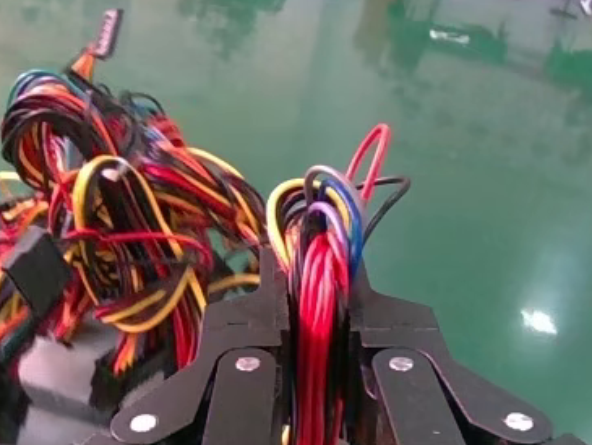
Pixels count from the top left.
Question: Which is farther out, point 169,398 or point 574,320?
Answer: point 574,320

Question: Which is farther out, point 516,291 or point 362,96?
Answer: point 362,96

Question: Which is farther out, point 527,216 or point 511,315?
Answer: point 527,216

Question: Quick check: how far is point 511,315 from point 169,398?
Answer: 7.4 ft

